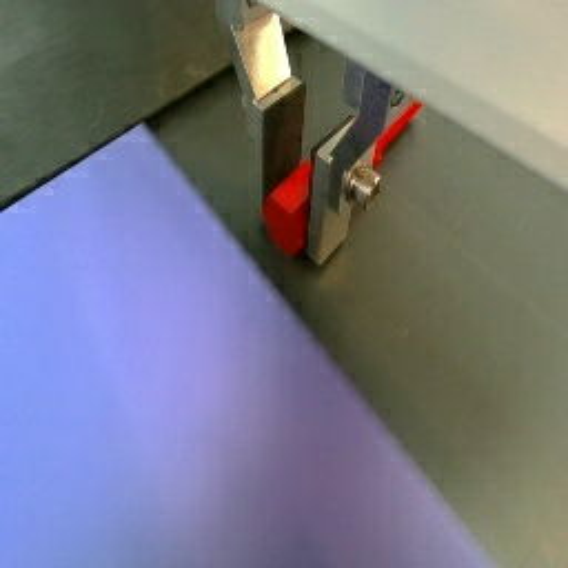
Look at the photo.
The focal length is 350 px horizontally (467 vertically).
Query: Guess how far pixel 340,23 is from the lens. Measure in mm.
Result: 70
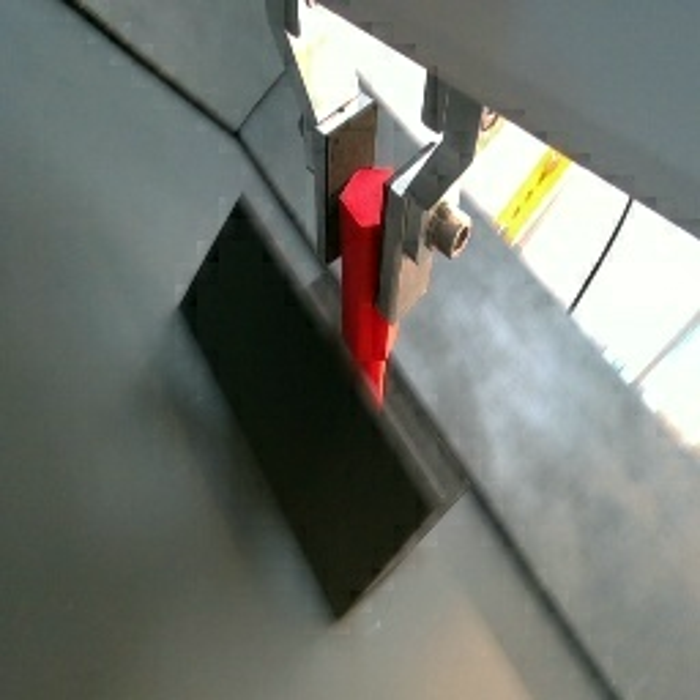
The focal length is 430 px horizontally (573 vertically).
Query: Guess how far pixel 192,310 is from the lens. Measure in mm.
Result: 184
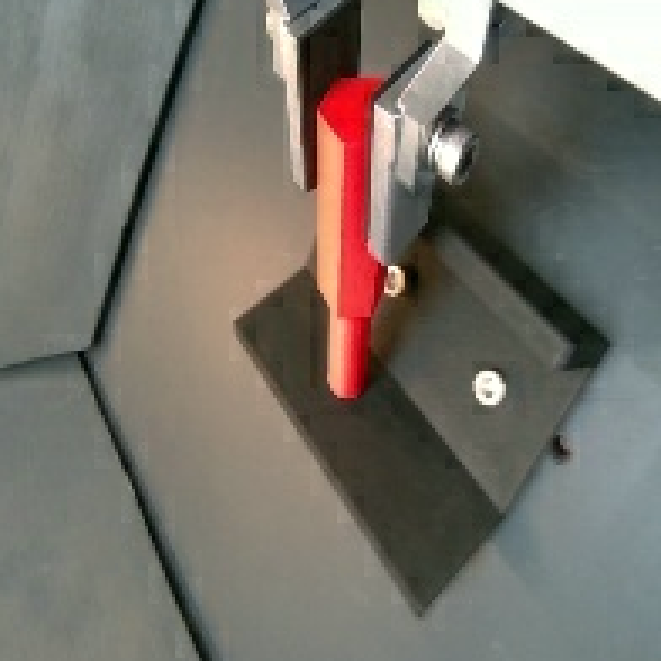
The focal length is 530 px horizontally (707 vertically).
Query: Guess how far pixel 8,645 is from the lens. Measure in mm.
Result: 308
